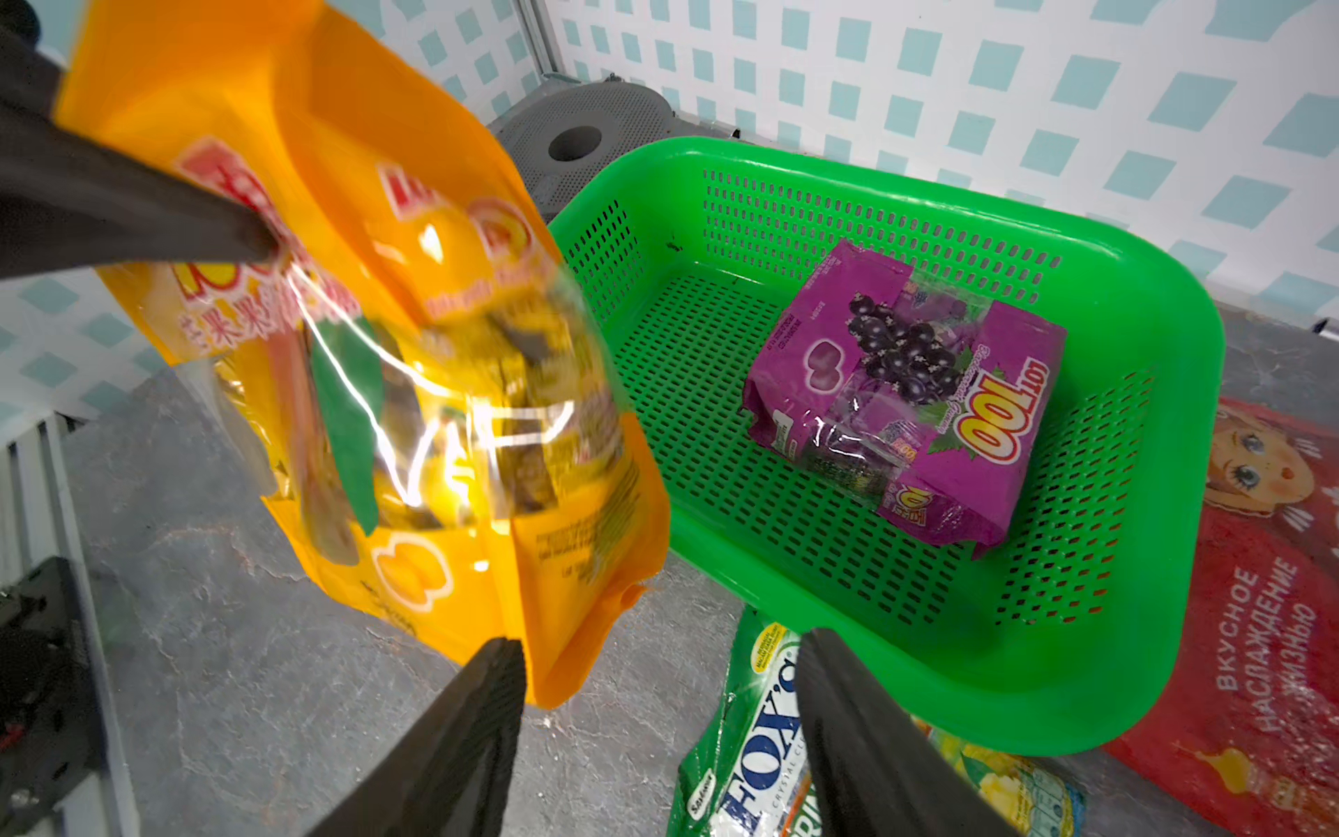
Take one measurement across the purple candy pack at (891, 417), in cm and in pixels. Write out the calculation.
True size ≈ 13.9 cm
Opposite edges: (861, 494), (945, 282)
Size in the image = √((945 − 861)² + (494 − 282)²) = 228 px
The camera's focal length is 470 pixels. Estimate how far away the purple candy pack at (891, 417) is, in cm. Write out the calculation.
Distance = focal length × true size / size in the image = 470 × 13.9 / 228 = 28.7 cm
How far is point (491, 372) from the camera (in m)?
0.106
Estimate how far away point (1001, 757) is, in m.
0.226
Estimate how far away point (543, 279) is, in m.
0.111
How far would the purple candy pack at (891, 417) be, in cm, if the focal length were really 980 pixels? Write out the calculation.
Distance = focal length × true size / size in the image = 980 × 13.9 / 228 = 59.7 cm
